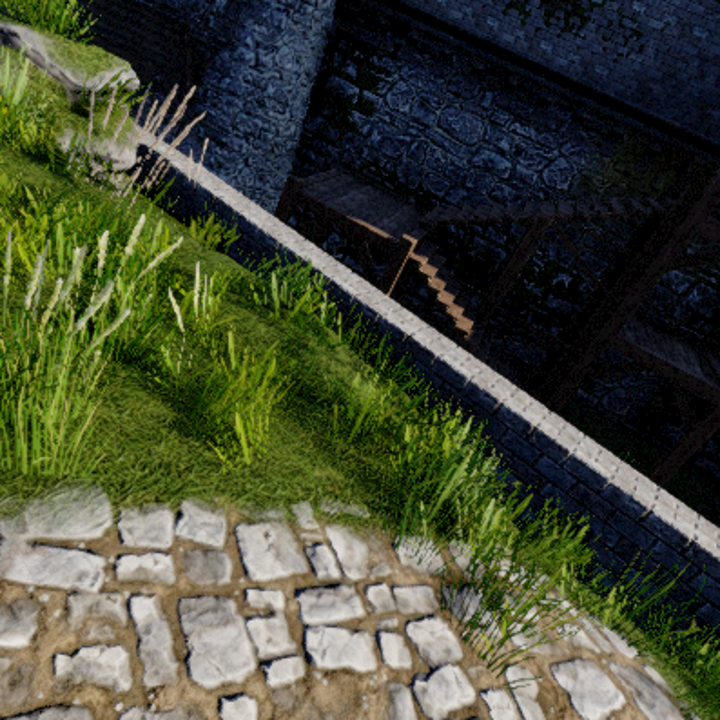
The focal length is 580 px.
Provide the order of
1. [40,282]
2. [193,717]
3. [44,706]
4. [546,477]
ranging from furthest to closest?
[546,477]
[40,282]
[193,717]
[44,706]

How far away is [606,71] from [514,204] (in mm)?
3831

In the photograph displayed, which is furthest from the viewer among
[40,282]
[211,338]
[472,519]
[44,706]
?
[211,338]

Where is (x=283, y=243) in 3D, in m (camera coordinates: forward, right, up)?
(6.62, -0.91, 1.36)

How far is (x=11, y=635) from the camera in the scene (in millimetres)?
2204

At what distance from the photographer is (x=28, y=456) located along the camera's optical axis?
2853 millimetres

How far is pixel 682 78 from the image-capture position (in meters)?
14.3

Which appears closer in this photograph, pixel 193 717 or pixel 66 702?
pixel 66 702

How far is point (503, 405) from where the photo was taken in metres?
5.72

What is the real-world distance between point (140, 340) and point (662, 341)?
14997mm

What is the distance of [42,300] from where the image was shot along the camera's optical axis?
3.87 meters

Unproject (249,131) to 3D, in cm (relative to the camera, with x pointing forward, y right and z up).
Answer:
(1553, -312, 635)

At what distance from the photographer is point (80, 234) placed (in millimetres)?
4533

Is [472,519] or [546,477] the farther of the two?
[546,477]

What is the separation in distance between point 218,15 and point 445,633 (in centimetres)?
1652

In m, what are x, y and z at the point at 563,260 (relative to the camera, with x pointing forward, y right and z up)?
(17.24, 5.78, 2.94)

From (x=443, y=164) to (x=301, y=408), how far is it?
14.6 meters

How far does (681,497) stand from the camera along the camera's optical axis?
1555 cm

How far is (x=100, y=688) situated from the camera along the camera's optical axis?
2.21m

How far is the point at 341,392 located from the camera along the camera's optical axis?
4.63 meters

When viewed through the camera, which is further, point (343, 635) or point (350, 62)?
point (350, 62)

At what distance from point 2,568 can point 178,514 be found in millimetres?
846

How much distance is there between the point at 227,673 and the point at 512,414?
3.86 metres
